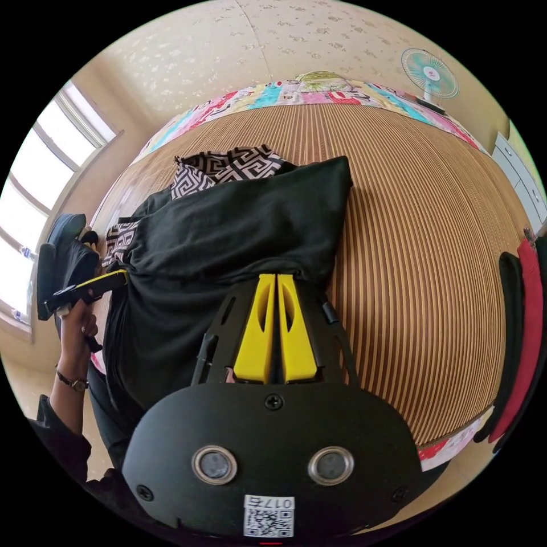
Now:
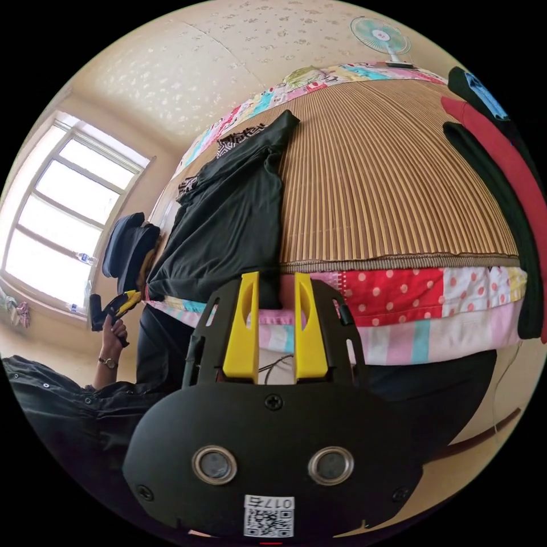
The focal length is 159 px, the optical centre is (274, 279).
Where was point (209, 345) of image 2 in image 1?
on the gripper
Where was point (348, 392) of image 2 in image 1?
on the gripper
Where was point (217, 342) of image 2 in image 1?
on the gripper
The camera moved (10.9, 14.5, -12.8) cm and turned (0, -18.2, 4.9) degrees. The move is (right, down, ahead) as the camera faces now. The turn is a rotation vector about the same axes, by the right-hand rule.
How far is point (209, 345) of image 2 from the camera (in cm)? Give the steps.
Match in image 1: it moves with the camera, so can't triangulate
Depth ≈ 6.8 cm
